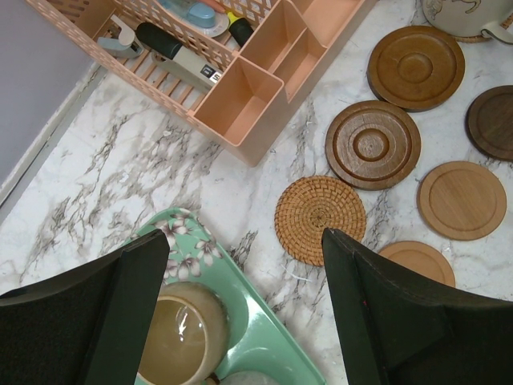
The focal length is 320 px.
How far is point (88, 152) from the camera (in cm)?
45.2
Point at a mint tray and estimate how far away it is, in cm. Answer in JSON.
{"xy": [262, 346], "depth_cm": 36.2}
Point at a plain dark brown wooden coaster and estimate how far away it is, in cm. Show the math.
Position in the image: (415, 70)
Endpoints: (374, 48), (459, 86)
Size in pixels = sqrt((459 - 374)^2 + (86 - 48)^2) = 93 px
Real size ≈ 10.8 cm
Distance from the camera = focal length * real size / size in pixels = 320 * 10.8 / 93 = 37.2 cm
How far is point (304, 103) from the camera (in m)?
0.405
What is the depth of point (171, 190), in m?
0.418
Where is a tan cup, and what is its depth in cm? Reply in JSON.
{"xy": [186, 346], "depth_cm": 36.2}
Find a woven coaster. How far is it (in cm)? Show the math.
Position in the image: (316, 204)
Endpoints: (281, 242), (356, 192)
Size in pixels = sqrt((356 - 281)^2 + (242 - 192)^2) = 90 px
Real size ≈ 10.6 cm
Distance from the camera = focal length * real size / size in pixels = 320 * 10.6 / 90 = 37.7 cm
